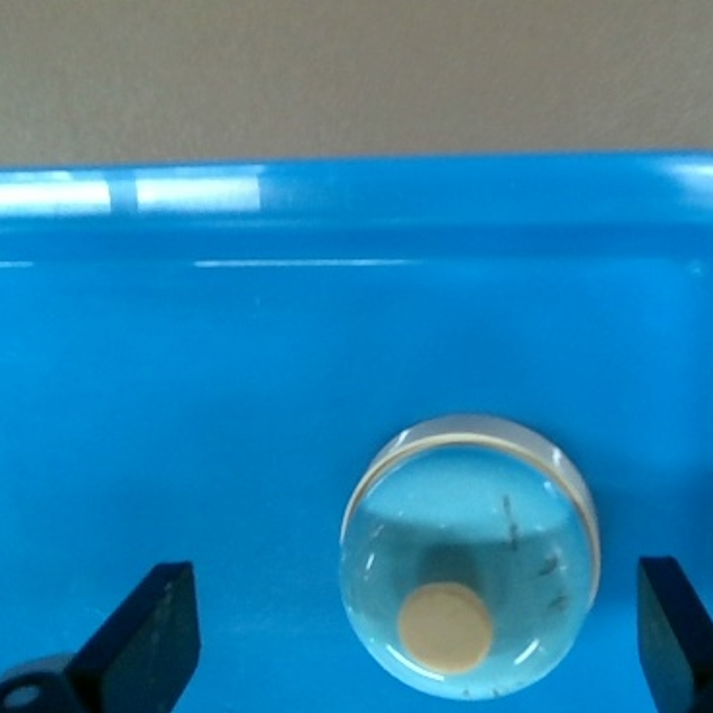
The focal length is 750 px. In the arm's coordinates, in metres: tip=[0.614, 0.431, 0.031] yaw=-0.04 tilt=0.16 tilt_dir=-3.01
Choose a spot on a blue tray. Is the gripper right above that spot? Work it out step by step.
Blue tray: at (421, 219)
Going straight down, the gripper lands at: (416, 572)
Error right in the image: about 0.003 m
Error up in the image: about 0.076 m
Image right, in the arm's axes = (cos(yaw), sin(yaw)) = (cos(-0.04), sin(-0.04)) = (0.999, -0.040)
Image up, in the arm's axes = (-sin(yaw), cos(yaw)) = (0.040, 0.999)
Move = error right * image right + error up * image up = 0.003 * (0.999, -0.040) + 0.076 * (0.040, 0.999) = (0.006, 0.076) m
Goal = tip + move = (0.614, 0.431) + (0.006, 0.076) = (0.620, 0.507) m
Length of the move = sqrt(0.006^2 + 0.076^2) = 0.076 m
Lined up (within 0.02 m)? 0.076 >= 0.02, so no
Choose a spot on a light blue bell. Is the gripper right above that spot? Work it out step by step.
Light blue bell: at (465, 553)
Going straight down, the gripper lands at: (416, 572)
Error right in the image: about 0.012 m
Error up in the image: about 0.007 m
Image right, in the arm's axes = (cos(yaw), sin(yaw)) = (cos(-0.04), sin(-0.04)) = (0.999, -0.040)
Image up, in the arm's axes = (-sin(yaw), cos(yaw)) = (0.040, 0.999)
Move = error right * image right + error up * image up = 0.012 * (0.999, -0.040) + 0.007 * (0.040, 0.999) = (0.012, 0.007) m
Goal = tip + move = (0.614, 0.431) + (0.012, 0.007) = (0.626, 0.438) m
Length of the move = sqrt(0.012^2 + 0.007^2) = 0.014 m
Lined up (within 0.02 m)? 0.014 < 0.02, so yes
